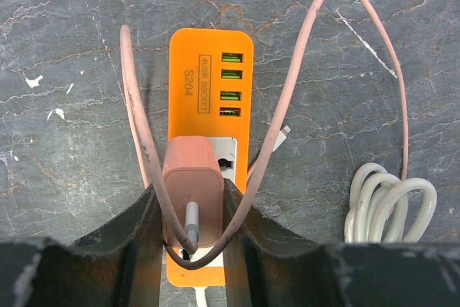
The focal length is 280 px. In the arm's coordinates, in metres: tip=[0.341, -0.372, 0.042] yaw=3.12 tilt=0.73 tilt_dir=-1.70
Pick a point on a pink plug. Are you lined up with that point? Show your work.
Pink plug: at (193, 180)
Where the gripper would land if it went straight down: (193, 186)
Offset right in the image ~ -0.002 m
Offset up in the image ~ 0.010 m
Image right, in the arm's axes = (cos(yaw), sin(yaw)) = (cos(3.12), sin(3.12)) = (-1.000, 0.022)
Image up, in the arm's axes = (-sin(yaw), cos(yaw)) = (-0.022, -1.000)
Move = offset right * image right + offset up * image up = -0.002 * (-1.000, 0.022) + 0.010 * (-0.022, -1.000) = (0.002, -0.010) m
New position = tip + move = (0.341, -0.372) + (0.002, -0.010) = (0.343, -0.382) m
Distance to move = sqrt(0.002**2 + (-0.010)**2) = 0.010 m
Lined up (within 0.02 m)? 0.010 < 0.02, so yes
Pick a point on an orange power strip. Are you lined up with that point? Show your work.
Orange power strip: at (210, 79)
Where the gripper would land if it went straight down: (193, 186)
Offset right in the image ~ 0.012 m
Offset up in the image ~ 0.056 m
Image right, in the arm's axes = (cos(yaw), sin(yaw)) = (cos(3.12), sin(3.12)) = (-1.000, 0.022)
Image up, in the arm's axes = (-sin(yaw), cos(yaw)) = (-0.022, -1.000)
Move = offset right * image right + offset up * image up = 0.012 * (-1.000, 0.022) + 0.056 * (-0.022, -1.000) = (-0.013, -0.056) m
New position = tip + move = (0.341, -0.372) + (-0.013, -0.056) = (0.328, -0.428) m
Distance to move = sqrt((-0.013)**2 + (-0.056)**2) = 0.057 m
Lined up (within 0.02 m)? 0.057 >= 0.02, so no
